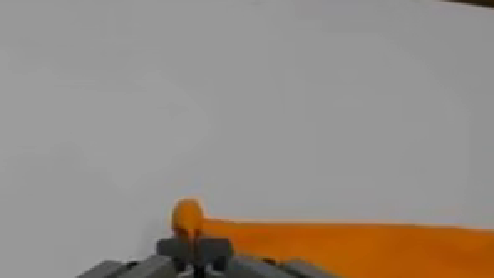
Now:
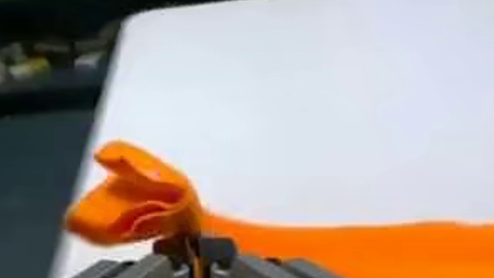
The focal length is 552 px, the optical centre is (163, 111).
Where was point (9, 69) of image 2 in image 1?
out of view
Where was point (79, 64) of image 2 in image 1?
out of view
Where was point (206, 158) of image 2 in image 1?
out of view
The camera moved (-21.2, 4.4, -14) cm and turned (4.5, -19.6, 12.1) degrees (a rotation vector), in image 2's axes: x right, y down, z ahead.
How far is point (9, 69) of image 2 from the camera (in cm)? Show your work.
Same point in image 1: out of view, so can't triangulate
Depth by eye ≈ 199.6 cm
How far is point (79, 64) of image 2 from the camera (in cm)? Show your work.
Same point in image 1: out of view, so can't triangulate
Depth by eye ≈ 200.0 cm
